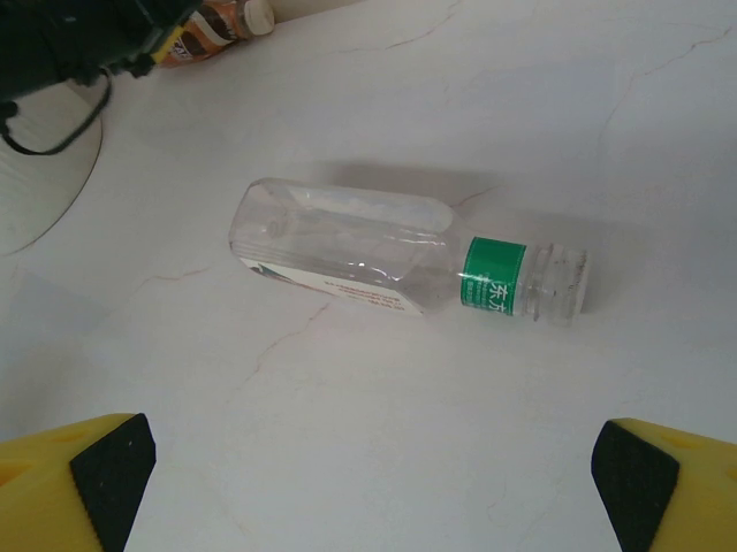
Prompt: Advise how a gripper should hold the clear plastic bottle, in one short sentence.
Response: Grip it gently across its body, since thin plastic can dent if squeezed hard.

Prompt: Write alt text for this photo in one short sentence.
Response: A clear plastic bottle with a green neck label lies on its side between two yellow and black gripper fingers.

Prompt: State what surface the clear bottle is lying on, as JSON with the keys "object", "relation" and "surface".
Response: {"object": "clear bottle", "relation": "on", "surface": "white surface with thin reddish veins"}

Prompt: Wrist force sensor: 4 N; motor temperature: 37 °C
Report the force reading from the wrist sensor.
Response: 4 N

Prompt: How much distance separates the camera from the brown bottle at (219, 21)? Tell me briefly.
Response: 441 mm.

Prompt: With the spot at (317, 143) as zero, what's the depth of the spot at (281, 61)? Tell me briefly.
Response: by 64 mm

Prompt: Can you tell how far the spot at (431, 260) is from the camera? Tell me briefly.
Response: Roughly 237 mm from the viewpoint.

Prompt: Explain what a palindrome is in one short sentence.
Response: A palindrome is a word or phrase that reads the same forwards and backwards, such as "level".

